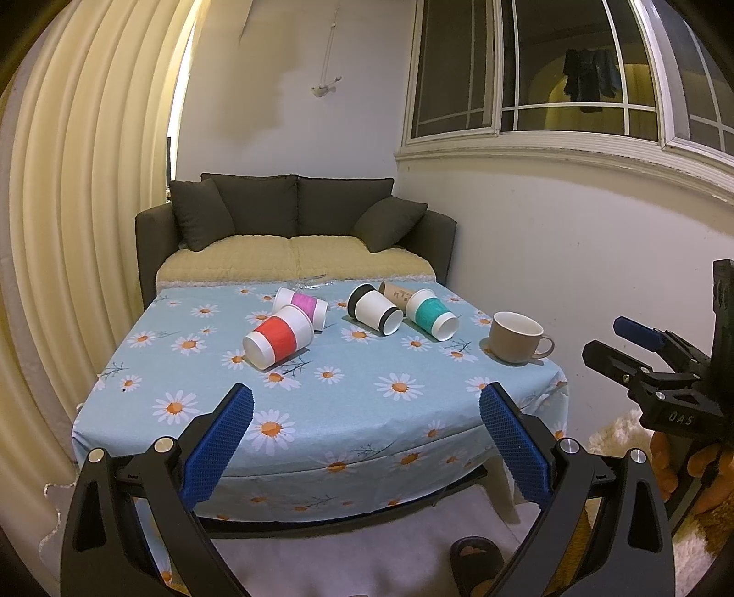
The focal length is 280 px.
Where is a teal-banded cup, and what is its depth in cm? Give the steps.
Location: (426, 312)
Endpoints: (411, 296), (452, 336)
Size in pixels = √((452 - 411)² + (336 - 296)²) = 57 px
Actual size ≈ 11.2 cm
Depth = focal length · actual size / size in pixels = 280 · 11.2 / 57 = 55.0 cm
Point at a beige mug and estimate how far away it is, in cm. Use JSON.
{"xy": [516, 336], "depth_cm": 43.6}
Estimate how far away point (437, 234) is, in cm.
121.6
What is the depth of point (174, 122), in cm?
117.1
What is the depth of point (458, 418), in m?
0.360
